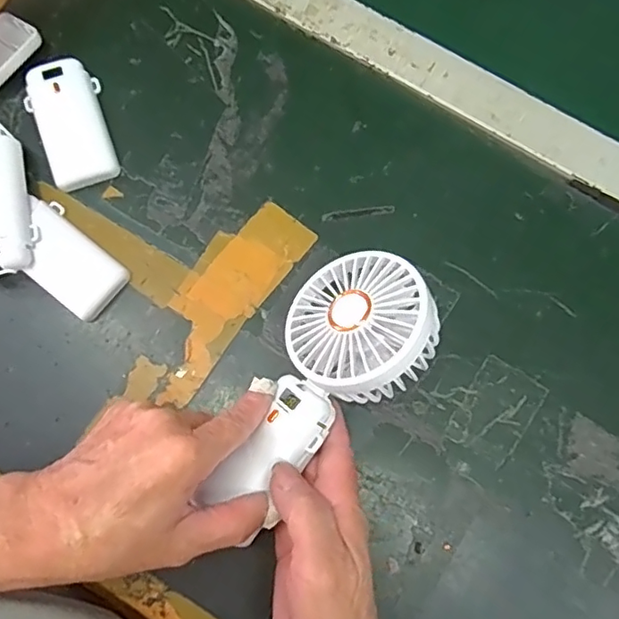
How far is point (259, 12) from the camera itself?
0.422m

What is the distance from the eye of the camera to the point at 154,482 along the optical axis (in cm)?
26.2

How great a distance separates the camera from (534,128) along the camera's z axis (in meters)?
0.407

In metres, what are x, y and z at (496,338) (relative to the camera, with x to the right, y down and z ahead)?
(0.126, 0.019, 0.386)

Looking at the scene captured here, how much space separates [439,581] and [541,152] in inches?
11.68

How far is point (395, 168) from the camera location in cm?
40.6

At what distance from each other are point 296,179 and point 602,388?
0.250m

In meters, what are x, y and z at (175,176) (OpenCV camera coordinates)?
(-0.095, -0.094, 0.399)

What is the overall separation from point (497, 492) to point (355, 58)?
1.045ft

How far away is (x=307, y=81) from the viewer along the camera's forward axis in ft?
1.356

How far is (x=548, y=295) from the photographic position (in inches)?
15.44

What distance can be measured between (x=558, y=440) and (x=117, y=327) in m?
0.298

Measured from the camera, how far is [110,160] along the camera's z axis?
397 mm

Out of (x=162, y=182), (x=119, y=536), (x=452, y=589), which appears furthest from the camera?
(x=162, y=182)

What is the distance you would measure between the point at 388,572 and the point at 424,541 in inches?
1.14

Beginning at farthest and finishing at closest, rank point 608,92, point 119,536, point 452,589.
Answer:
point 608,92
point 452,589
point 119,536

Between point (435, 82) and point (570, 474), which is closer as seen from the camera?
point (570, 474)

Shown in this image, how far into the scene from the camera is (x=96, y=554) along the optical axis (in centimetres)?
25.6

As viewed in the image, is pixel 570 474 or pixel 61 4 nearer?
pixel 570 474

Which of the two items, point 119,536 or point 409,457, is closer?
point 119,536

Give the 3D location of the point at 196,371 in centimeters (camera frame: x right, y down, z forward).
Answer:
(-7.5, 4.0, 37.4)

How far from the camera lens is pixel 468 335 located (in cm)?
38.7

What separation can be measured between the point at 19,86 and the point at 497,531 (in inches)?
17.41
